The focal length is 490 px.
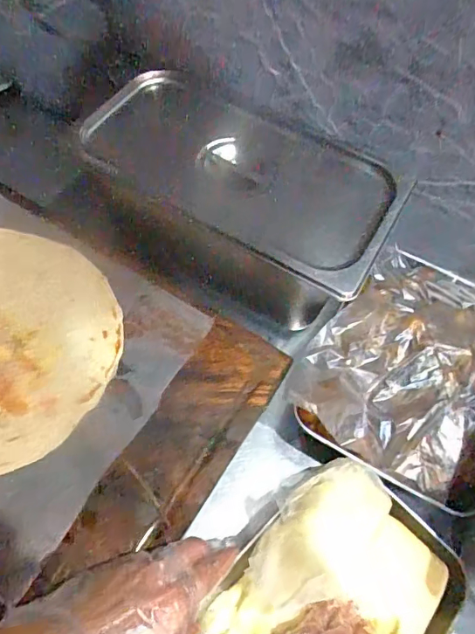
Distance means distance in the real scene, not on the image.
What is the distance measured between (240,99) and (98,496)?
1.365 ft

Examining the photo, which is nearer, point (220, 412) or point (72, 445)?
point (72, 445)

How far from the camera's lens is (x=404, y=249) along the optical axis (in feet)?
1.830

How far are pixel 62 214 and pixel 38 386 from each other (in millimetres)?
222

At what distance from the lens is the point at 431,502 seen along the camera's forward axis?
42.6 cm

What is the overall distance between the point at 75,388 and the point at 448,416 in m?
0.350

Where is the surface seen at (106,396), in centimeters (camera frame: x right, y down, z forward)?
(-12.0, 7.3, 44.7)

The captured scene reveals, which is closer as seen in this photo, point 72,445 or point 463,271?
point 72,445

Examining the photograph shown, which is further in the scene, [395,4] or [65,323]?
[65,323]

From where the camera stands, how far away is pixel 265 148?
506 mm

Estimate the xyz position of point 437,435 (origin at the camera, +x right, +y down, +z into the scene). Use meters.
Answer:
(0.187, 0.111, 0.455)

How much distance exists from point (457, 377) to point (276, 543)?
0.232m

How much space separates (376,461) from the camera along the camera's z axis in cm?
44.4

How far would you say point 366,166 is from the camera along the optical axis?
1.625 ft

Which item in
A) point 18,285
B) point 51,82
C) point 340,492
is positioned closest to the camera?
point 340,492

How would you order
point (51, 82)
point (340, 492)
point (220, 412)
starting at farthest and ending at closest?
point (51, 82), point (220, 412), point (340, 492)

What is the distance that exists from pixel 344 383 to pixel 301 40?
32.6 centimetres

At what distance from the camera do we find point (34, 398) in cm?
43.6

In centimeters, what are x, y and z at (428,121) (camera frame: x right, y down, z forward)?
(17.7, -18.1, 45.1)

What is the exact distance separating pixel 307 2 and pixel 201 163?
6.68 inches

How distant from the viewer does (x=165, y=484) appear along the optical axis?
416 mm

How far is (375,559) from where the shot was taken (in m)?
0.382

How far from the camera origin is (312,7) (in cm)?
43.3
